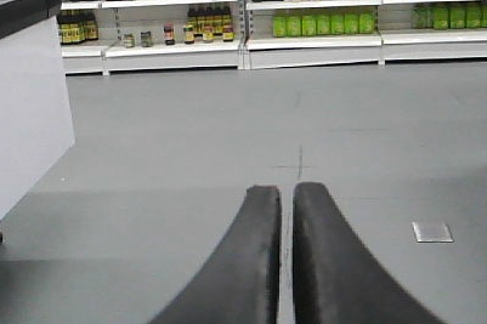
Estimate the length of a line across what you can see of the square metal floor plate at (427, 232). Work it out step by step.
Physical span ≈ 11.5 cm
Endpoints: (414, 232), (451, 232)
Span in pixels = 451 − 414 = 37 px
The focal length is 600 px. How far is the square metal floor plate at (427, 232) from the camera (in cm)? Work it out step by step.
Distance = focal length × physical span / span in pixels = 600 × 11.5 / 37 = 186.5 cm
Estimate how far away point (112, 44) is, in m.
4.104
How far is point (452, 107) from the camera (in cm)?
305.8
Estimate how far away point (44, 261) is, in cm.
187.8
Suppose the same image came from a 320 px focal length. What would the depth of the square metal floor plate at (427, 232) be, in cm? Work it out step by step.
Distance = focal length × physical span / span in pixels = 320 × 11.5 / 37 = 99.5 cm
